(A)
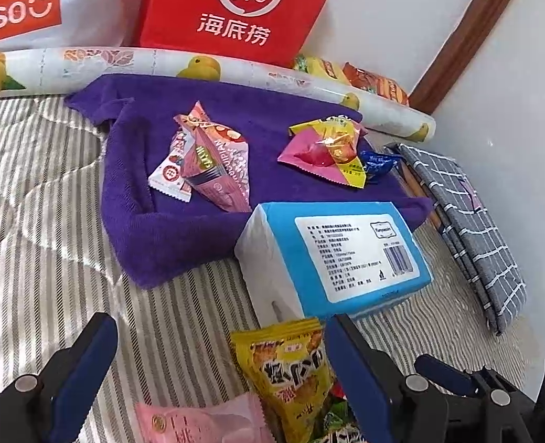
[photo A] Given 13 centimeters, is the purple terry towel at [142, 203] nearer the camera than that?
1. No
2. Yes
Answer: 1. No
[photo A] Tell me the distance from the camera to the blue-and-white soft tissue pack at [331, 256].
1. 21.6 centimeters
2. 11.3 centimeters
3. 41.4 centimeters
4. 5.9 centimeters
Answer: 1. 21.6 centimeters
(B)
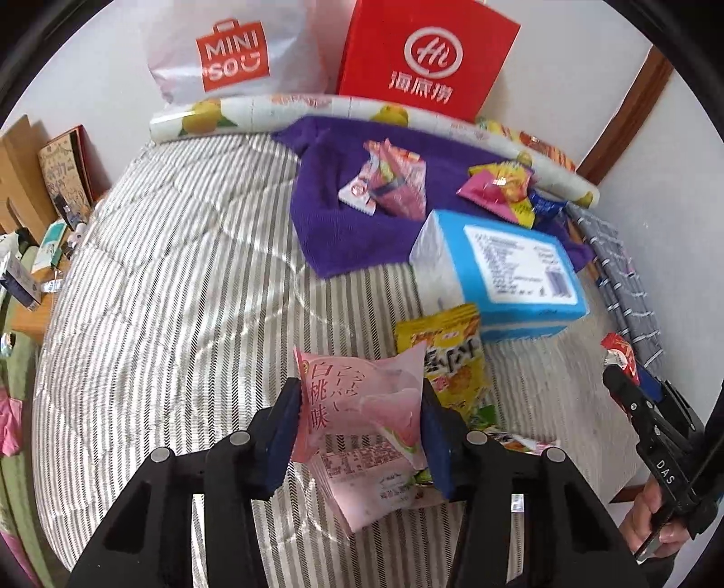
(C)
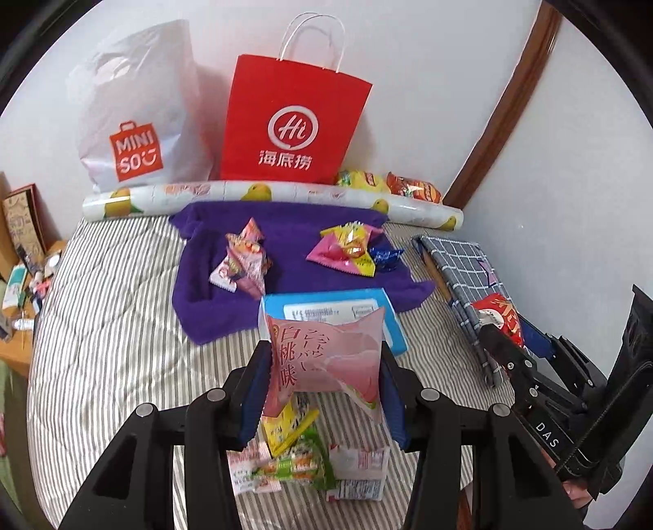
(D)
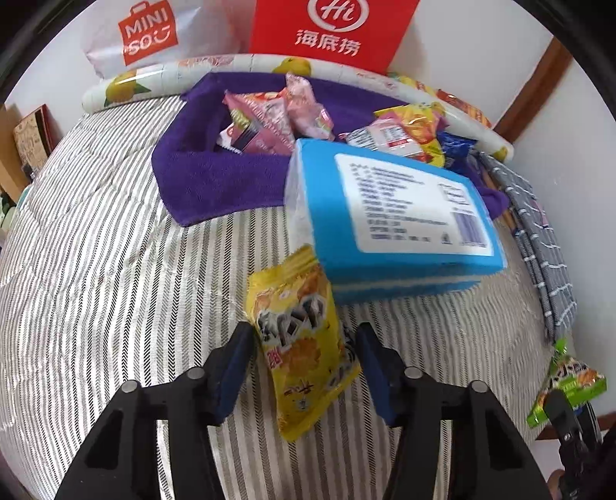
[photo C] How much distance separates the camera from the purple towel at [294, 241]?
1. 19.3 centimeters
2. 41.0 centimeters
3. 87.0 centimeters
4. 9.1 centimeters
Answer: 2. 41.0 centimeters
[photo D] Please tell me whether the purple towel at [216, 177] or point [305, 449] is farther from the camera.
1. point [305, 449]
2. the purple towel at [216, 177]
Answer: 2. the purple towel at [216, 177]
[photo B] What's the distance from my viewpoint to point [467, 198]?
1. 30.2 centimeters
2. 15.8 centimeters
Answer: 1. 30.2 centimeters
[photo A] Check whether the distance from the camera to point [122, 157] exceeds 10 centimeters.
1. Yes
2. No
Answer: 1. Yes
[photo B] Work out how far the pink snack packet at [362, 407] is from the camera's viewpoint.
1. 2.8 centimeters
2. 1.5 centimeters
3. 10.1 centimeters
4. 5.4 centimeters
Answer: 3. 10.1 centimeters
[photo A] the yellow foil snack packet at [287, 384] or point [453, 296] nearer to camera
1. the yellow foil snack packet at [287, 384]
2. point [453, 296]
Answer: 1. the yellow foil snack packet at [287, 384]
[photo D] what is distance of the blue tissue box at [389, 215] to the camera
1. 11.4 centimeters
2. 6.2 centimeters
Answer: 1. 11.4 centimeters
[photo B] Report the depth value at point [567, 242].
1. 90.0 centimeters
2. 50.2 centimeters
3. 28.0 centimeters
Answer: 3. 28.0 centimeters
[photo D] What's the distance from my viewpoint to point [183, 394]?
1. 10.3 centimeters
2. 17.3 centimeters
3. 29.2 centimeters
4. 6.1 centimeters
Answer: 4. 6.1 centimeters
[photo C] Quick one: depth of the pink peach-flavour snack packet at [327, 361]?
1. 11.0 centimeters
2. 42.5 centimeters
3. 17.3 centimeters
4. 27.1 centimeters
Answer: 1. 11.0 centimeters
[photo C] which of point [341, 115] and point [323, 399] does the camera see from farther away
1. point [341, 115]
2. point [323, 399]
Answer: 1. point [341, 115]
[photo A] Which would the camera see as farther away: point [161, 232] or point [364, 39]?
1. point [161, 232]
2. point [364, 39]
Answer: 2. point [364, 39]
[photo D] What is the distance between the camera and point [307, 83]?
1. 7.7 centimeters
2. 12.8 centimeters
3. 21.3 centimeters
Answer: 3. 21.3 centimeters
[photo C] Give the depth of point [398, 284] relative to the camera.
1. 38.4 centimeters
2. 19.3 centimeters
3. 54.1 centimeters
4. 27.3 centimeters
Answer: 1. 38.4 centimeters
